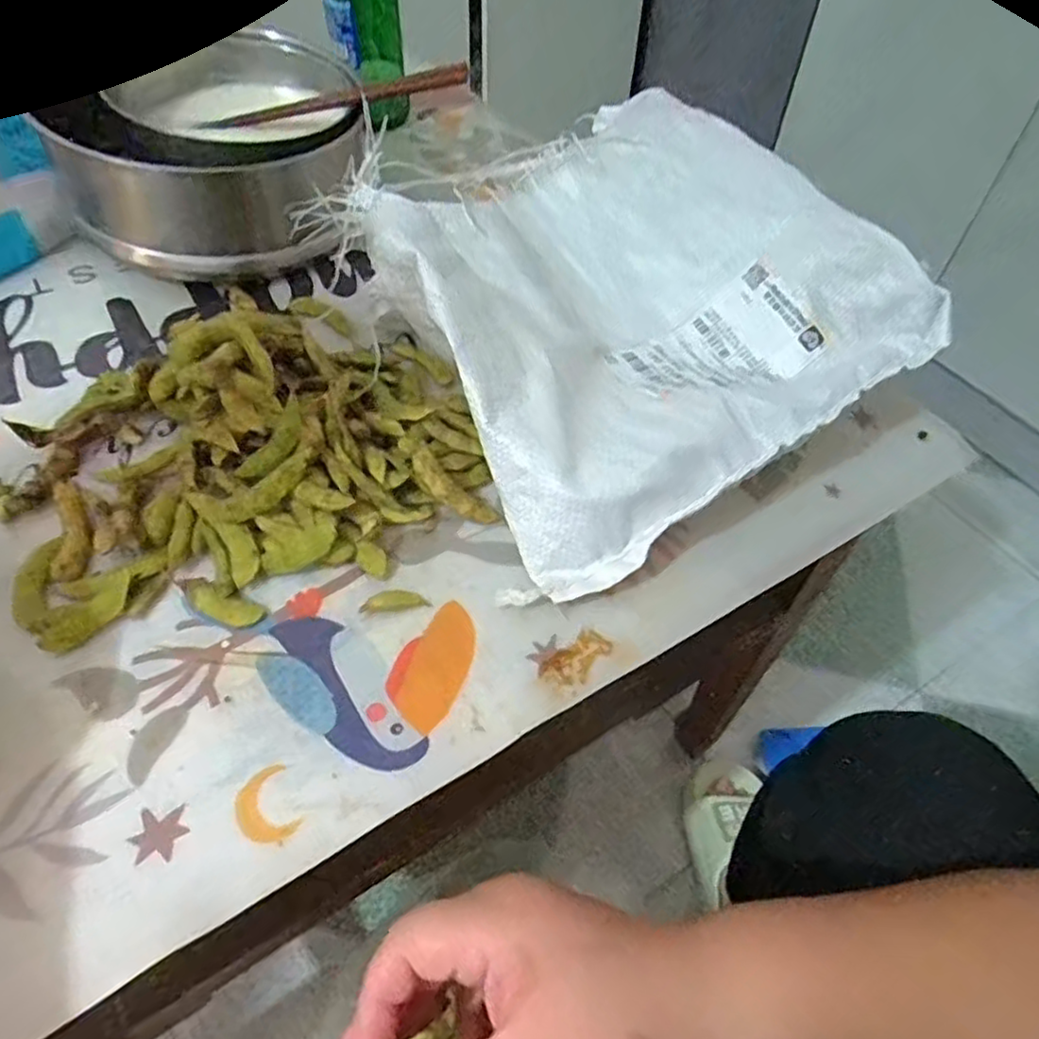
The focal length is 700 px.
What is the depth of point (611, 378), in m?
0.392
